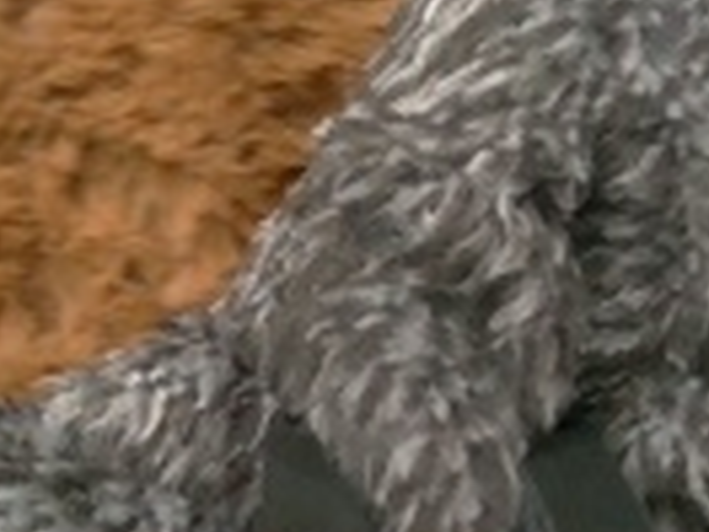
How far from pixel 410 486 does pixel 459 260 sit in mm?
19

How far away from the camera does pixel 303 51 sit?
157 millimetres

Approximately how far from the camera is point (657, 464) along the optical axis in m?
0.096

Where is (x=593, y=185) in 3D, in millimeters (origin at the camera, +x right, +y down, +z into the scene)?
(20, -6, 99)

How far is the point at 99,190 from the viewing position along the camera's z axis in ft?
0.519

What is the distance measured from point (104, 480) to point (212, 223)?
0.067 metres

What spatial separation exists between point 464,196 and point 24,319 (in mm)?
85

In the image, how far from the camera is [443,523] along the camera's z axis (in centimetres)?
8.0

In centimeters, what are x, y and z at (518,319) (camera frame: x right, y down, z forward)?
(1.3, 0.4, 9.1)

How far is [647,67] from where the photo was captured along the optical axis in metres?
0.100

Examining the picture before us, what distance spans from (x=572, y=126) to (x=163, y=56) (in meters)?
0.079

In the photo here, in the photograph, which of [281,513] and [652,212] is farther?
[652,212]

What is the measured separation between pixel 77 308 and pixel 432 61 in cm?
7.5

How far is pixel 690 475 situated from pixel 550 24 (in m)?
0.039

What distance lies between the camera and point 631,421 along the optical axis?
99 millimetres

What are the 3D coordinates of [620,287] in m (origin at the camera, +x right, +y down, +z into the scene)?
(0.022, 0.002, 0.100)

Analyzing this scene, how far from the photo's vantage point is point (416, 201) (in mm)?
94

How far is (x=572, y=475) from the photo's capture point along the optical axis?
0.085 m

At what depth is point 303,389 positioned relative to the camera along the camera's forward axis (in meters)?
0.092
